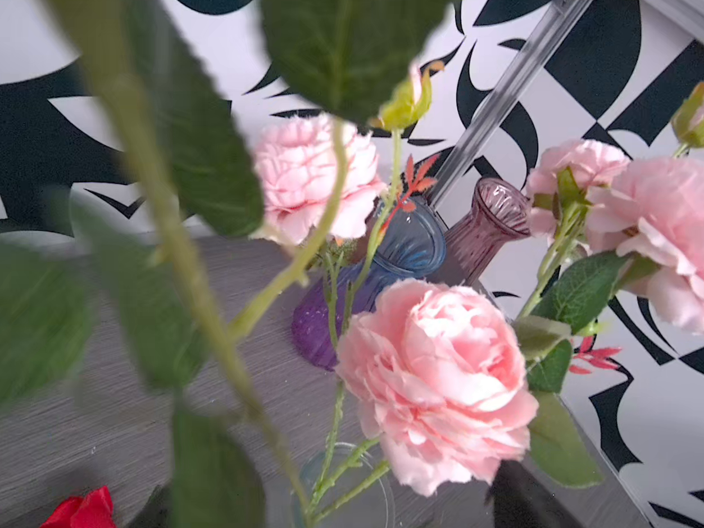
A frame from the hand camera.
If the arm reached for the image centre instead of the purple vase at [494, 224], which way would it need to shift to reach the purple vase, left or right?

right

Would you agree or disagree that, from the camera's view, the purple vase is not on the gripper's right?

disagree

